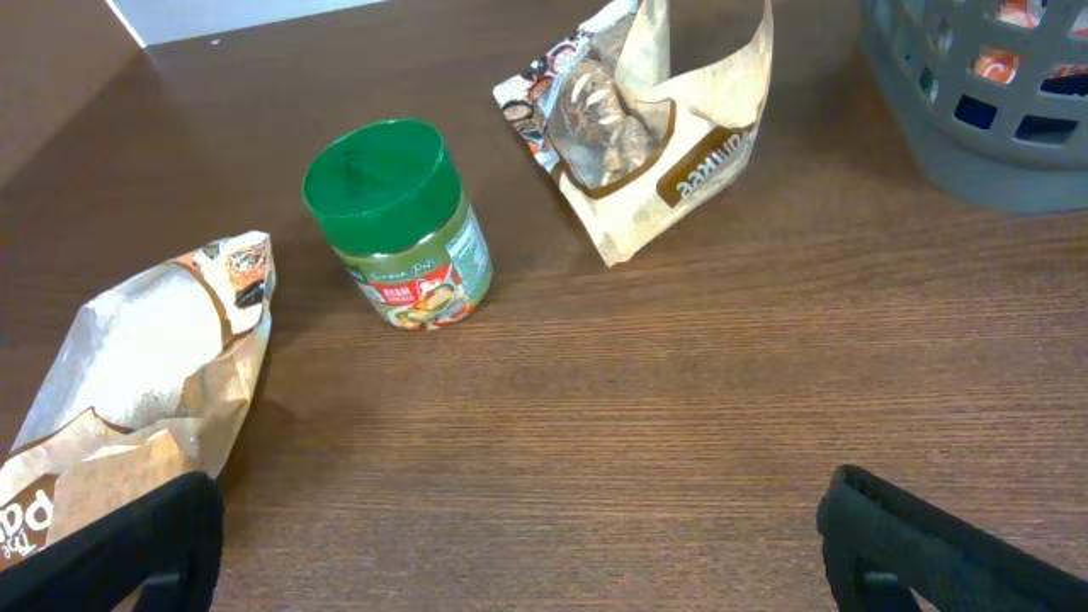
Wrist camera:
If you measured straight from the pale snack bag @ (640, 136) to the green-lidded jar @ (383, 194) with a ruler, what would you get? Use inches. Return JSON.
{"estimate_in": 5.6}
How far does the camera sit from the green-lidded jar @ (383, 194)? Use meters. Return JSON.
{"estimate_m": 0.229}
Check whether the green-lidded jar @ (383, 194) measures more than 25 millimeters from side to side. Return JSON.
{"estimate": true}
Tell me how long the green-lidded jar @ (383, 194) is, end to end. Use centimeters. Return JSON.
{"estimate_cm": 10.1}
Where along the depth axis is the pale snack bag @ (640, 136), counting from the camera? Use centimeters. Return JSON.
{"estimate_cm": 29.5}
